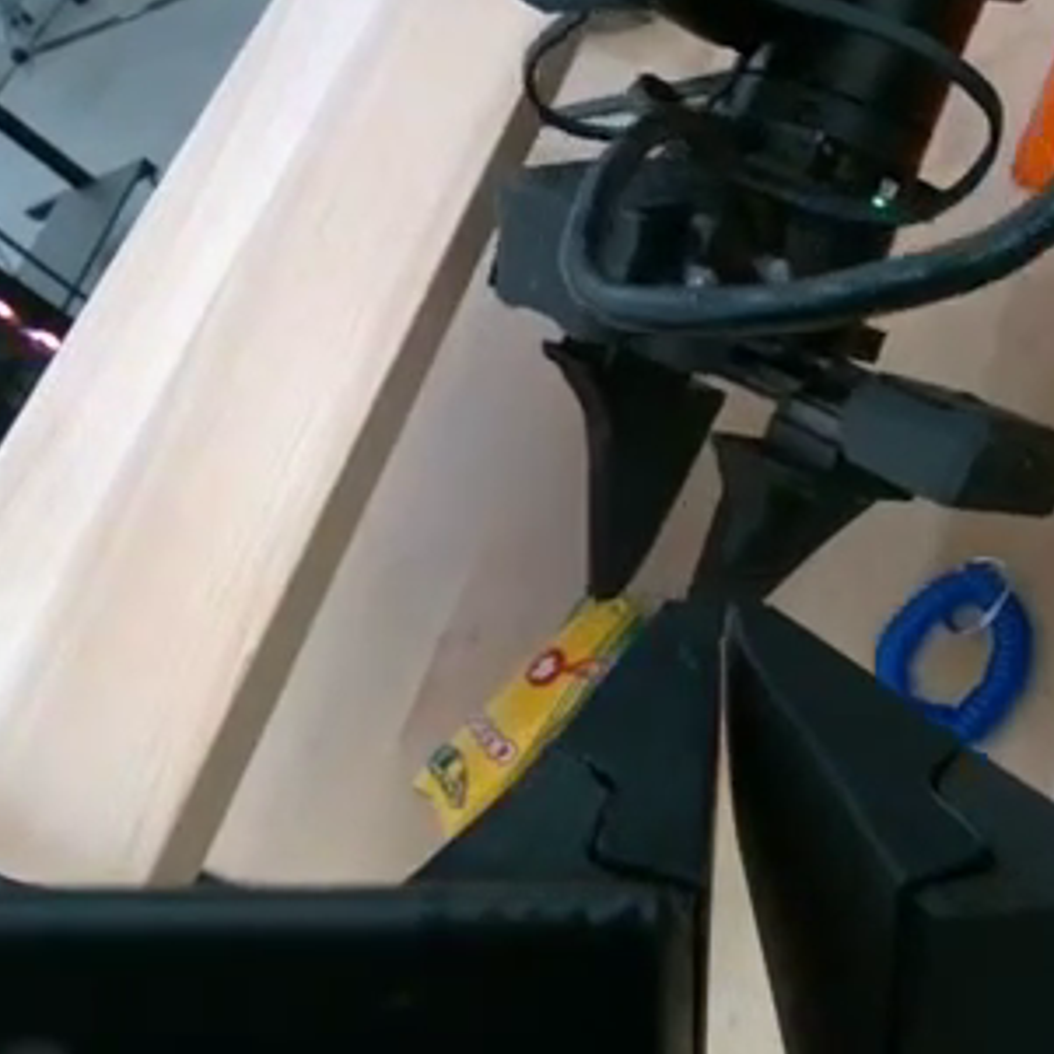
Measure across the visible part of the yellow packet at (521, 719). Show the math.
Physical span ~ 9.7 cm
Edge pixels: (432, 807), (635, 609)
Span in the image = sqrt((635 - 432)**2 + (807 - 609)**2) = 284 px
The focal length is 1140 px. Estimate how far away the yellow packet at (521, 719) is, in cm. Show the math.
Depth = focal length * physical span / span in the image = 1140 * 9.7 / 284 = 38.9 cm
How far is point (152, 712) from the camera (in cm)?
27.0
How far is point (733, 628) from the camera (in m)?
0.10
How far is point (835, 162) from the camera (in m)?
0.28
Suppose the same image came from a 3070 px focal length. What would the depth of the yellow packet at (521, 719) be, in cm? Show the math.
Depth = focal length * physical span / span in the image = 3070 * 9.7 / 284 = 104.9 cm
